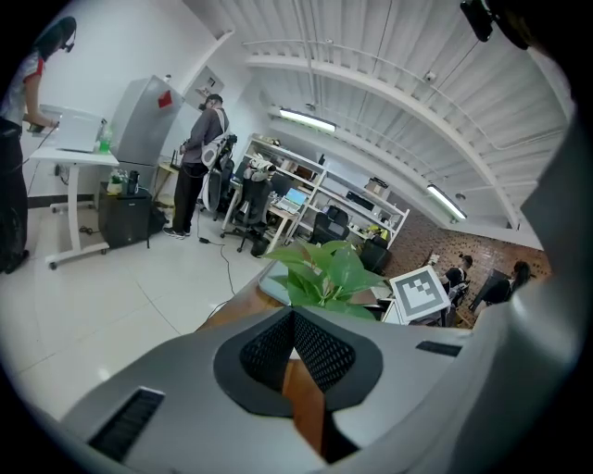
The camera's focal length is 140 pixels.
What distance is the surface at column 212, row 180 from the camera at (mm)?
1356 mm.
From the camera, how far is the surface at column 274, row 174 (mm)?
2606 mm.
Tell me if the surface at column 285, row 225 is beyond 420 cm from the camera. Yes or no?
No.
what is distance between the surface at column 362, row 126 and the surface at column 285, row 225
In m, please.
2.672 m.
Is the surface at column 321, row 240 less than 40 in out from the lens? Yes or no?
No.
